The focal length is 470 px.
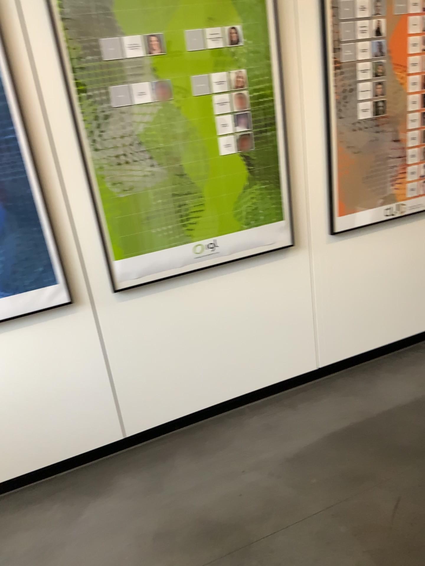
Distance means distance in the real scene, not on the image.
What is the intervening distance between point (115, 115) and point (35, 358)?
109 cm

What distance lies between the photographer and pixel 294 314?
253 cm

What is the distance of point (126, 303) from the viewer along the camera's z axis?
215 cm

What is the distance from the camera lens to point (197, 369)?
240cm

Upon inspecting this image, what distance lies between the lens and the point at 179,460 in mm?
2252

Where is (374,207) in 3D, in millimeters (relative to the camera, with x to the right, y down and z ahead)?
(860, -365, 2502)

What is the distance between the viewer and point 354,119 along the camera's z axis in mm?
2289

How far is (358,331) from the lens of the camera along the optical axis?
2.74m

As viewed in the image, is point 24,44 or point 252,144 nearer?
point 24,44

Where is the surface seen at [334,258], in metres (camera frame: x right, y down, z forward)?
(0.65, -0.10, 2.52)

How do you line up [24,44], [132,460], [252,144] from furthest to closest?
[132,460] → [252,144] → [24,44]

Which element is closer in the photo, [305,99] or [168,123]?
[168,123]

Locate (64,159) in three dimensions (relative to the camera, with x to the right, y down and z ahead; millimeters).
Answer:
(-583, -466, 1871)

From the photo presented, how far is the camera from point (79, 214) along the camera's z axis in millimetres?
1956

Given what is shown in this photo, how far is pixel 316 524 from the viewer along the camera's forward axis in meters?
1.83

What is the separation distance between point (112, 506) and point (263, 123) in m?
1.80

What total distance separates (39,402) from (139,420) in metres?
0.50

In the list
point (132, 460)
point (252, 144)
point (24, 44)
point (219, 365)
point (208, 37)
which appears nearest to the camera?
point (24, 44)

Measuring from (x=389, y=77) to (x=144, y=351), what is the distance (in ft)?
5.83

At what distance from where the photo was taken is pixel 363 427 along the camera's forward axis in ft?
7.50

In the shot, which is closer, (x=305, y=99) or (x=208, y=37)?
(x=208, y=37)

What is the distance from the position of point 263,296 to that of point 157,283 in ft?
1.89

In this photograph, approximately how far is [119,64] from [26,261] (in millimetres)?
856
